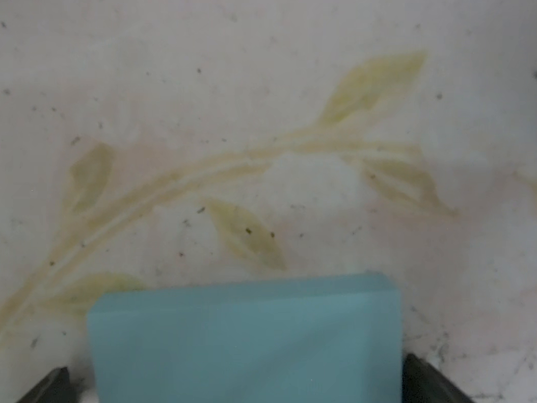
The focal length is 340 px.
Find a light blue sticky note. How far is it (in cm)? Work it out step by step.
Location: (249, 378)
Endpoints: (97, 387), (400, 387)
Apparent span = 400 - 97 = 303 px
Physical span ~ 7.6 cm
Distance = focal length * physical span / apparent span = 340 * 7.6 / 303 = 8.5 cm
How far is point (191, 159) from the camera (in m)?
0.089
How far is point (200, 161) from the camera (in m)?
0.089
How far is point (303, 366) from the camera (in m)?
0.086
